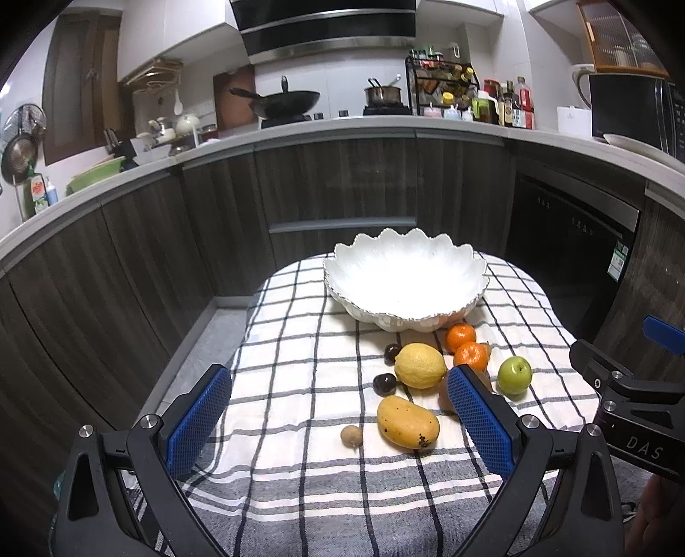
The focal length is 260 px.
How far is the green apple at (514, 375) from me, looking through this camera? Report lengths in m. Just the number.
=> 0.250
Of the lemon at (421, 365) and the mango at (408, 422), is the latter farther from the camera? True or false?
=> False.
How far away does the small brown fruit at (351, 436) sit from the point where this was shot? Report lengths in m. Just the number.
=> 0.239
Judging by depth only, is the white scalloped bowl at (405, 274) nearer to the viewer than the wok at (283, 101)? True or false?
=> True.
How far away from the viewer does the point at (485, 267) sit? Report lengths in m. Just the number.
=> 0.396
